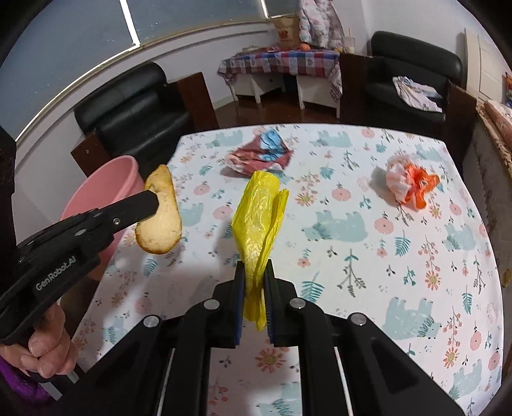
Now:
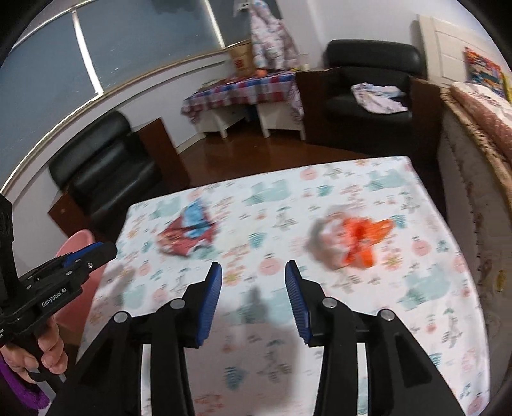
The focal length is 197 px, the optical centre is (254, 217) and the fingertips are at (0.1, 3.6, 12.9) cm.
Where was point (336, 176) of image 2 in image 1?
[389, 140]
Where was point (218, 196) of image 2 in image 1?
[285, 134]
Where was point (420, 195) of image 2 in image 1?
[454, 172]
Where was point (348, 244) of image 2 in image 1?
[409, 183]
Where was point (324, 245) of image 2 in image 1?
[390, 181]
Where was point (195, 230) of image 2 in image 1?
[268, 155]
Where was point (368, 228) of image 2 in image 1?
[424, 175]
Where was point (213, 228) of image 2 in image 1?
[286, 157]
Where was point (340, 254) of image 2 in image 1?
[403, 190]
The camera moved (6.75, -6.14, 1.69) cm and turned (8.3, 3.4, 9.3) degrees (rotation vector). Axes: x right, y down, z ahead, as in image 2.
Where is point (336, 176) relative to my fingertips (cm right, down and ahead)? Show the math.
Match in image 1: (389, 140)
Lens distortion: too large to triangulate
Depth ≈ 26.1 cm
Right of the camera ≈ 11.6 cm
Down from the camera ≈ -5.9 cm
Offset = (right, down, depth) - fingertips = (11.6, -5.9, 26.1) - (0.1, 3.6, 12.9) = (11.5, -9.5, 13.2) cm
Is that point where the fingertips would close? no
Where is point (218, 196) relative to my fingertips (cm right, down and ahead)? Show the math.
Match in image 1: (285, 134)
Lens distortion: small
Corrected for the turn = (285, 134) rotated by (-8.3, -3.4, -9.3) degrees = (261, 163)
Parallax in x = 261 - 218 = 43 px
Pixels from centre = 261 - 254 = 7 px
Depth = (focal length · move right - pixels from centre · move ahead) / parallax = (197 · 6.75 - 7 · 1.69) / 43 = (1329.75 - 11.83) / 43 = 1317.92 / 43 = 30.6 cm
Right of the camera ≈ -5.8 cm
Down from the camera ≈ -3.3 cm
Offset = (right, down, depth) - fingertips = (-5.8, -3.3, 30.6) - (0.1, 3.6, 12.9) = (-5.9, -6.9, 17.7) cm
Is that point where the fingertips would close? no
